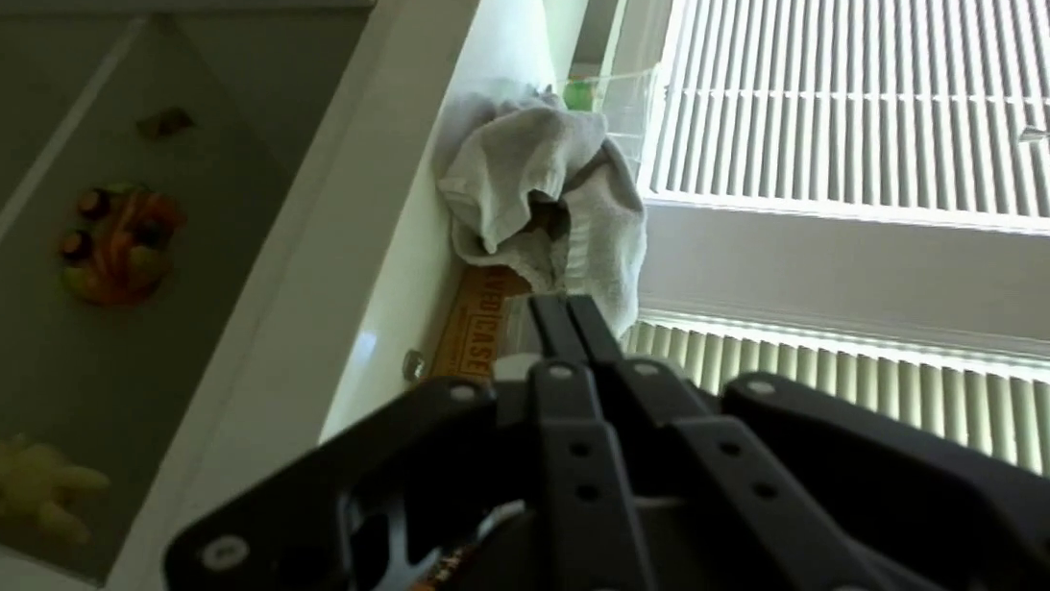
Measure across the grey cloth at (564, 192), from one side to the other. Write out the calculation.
Real size: about 13.1 cm
Opposite edges: (523, 277), (603, 116)
Size in the image = sqrt((603 - 523)^2 + (277 - 116)^2) = 180 px
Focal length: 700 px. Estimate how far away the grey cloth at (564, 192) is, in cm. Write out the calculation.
Distance = focal length * real size / size in the image = 700 * 13.1 / 180 = 50.9 cm
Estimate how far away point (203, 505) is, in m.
0.359
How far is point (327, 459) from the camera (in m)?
0.103
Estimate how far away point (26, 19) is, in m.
0.829
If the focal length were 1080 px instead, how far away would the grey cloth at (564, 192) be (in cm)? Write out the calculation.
Distance = focal length * real size / size in the image = 1080 * 13.1 / 180 = 78.6 cm
